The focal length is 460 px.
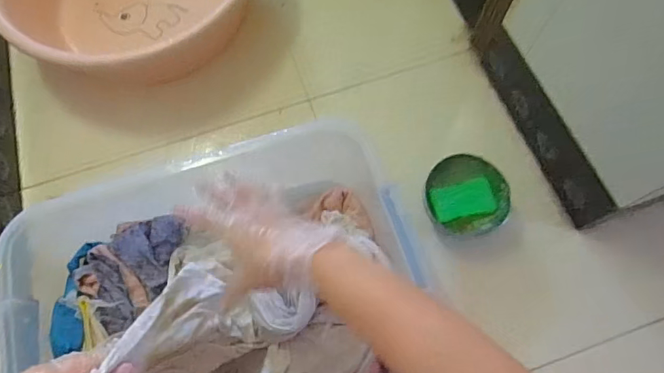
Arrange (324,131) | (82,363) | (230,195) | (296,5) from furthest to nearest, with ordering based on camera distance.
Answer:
(296,5) > (324,131) > (230,195) > (82,363)

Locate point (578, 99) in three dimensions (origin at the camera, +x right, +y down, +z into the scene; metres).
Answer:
(0.385, -0.137, 0.731)

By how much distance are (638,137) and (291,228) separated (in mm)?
547

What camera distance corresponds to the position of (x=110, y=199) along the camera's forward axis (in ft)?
2.140

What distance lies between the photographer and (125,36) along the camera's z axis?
3.277ft

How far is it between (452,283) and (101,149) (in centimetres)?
72.9

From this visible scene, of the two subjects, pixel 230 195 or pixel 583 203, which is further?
pixel 583 203

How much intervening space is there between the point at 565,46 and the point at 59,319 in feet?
2.661

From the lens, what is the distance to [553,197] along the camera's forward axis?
852 millimetres

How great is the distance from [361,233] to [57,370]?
14.13 inches

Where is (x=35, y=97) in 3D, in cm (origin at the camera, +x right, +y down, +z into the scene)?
(-59.7, -17.8, 89.7)

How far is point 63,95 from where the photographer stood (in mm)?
883

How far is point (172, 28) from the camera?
0.996m

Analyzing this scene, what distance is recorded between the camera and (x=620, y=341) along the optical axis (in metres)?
0.741

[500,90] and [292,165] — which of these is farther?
[500,90]

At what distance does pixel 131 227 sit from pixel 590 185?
71.6cm

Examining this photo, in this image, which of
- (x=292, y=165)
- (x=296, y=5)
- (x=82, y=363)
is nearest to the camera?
(x=82, y=363)

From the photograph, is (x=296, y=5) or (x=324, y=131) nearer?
(x=324, y=131)

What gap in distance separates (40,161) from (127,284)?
46.2 cm

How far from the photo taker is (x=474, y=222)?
80.5cm

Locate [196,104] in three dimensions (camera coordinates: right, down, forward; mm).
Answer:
(-282, -171, 938)

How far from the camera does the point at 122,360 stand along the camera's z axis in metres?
0.363

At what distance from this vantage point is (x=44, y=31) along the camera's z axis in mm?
964
